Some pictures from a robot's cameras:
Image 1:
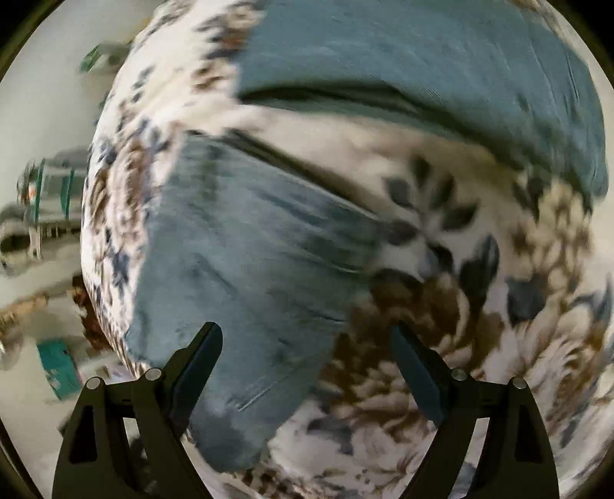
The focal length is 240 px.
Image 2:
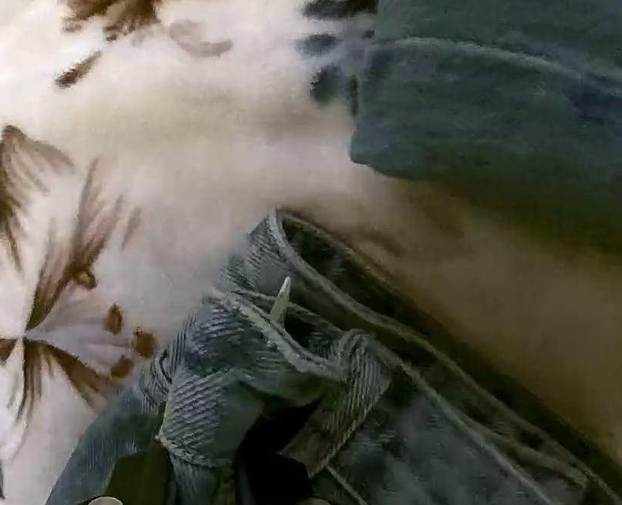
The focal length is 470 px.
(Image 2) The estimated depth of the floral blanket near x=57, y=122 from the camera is 0.133 m.
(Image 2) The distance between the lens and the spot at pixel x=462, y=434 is 0.099 m.
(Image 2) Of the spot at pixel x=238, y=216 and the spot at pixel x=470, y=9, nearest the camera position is the spot at pixel x=470, y=9.
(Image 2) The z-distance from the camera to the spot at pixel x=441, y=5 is 0.079 m.
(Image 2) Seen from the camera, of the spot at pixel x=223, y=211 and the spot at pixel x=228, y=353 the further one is the spot at pixel x=223, y=211.
